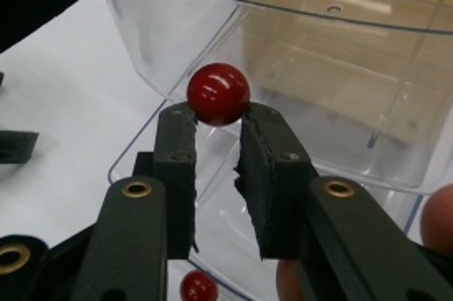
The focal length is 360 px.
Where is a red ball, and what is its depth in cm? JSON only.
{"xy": [199, 286], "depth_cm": 15.4}
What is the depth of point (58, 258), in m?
0.062
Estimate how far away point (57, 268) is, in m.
0.062
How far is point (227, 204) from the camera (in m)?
0.219
